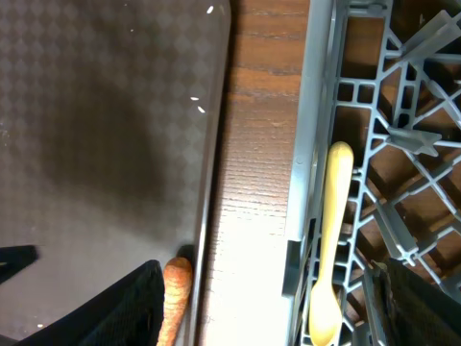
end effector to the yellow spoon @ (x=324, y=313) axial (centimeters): 10.3
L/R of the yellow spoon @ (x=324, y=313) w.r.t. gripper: right
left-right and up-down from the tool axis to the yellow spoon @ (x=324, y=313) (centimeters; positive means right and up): 4.5, -13.1
